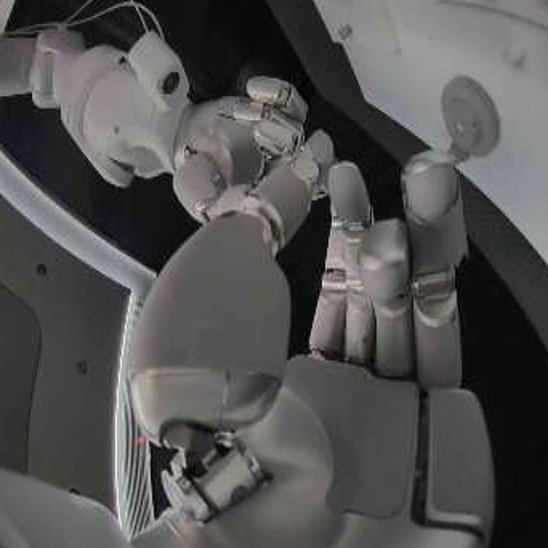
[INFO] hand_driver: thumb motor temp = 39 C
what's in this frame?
A wrist camera view of a grey robotic hand with jointed fingers, with a second robotic hand or arm behind it and a round disc near one fingertip.

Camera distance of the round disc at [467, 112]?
10.8 cm.

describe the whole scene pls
A large grey robotic hand fills the middle and lower right, with its thumb and fingers extending up the frame. Another pale robotic hand with wires sits at the upper left, and a small round disc is by a fingertip at the upper right. The background is a mix of black, grey and white surfaces, with a bright curved strip on the left.

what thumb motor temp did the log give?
The log gave a thumb motor temp of 39 C.

